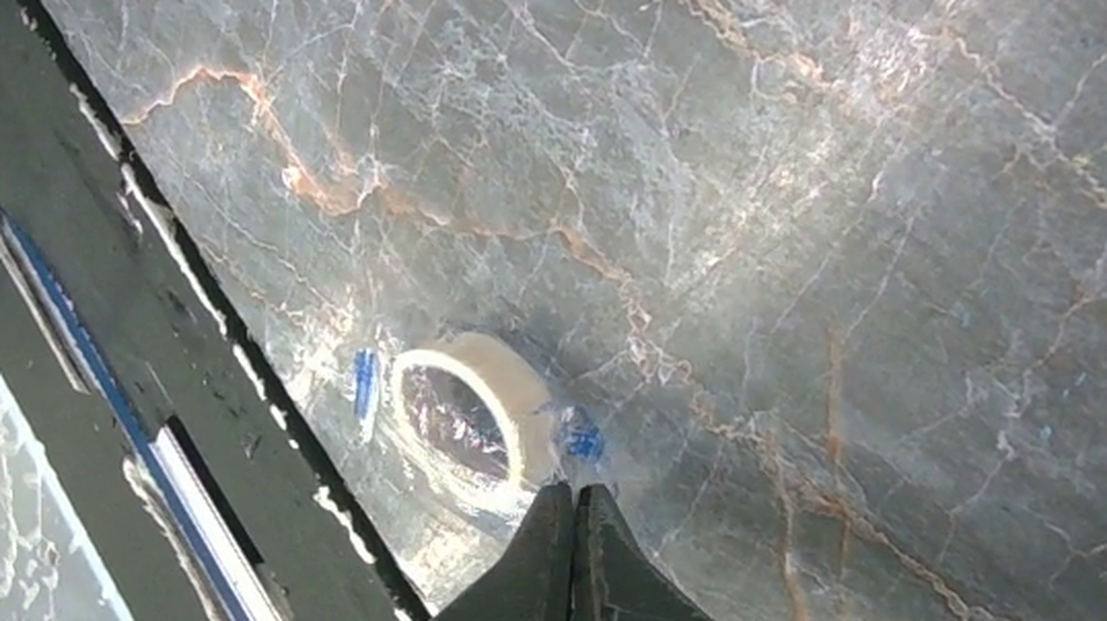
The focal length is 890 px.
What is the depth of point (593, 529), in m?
0.119
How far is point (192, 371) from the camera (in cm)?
24.7
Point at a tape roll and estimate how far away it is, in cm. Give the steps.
Location: (470, 393)
Endpoints: (467, 333), (480, 507)
Size in the image = √((480 − 467)² + (507 − 333)²) = 174 px
Physical size ≈ 3.7 cm
Distance = focal length × physical size / size in the image = 890 × 3.7 / 174 = 18.9 cm
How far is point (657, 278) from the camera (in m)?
0.156
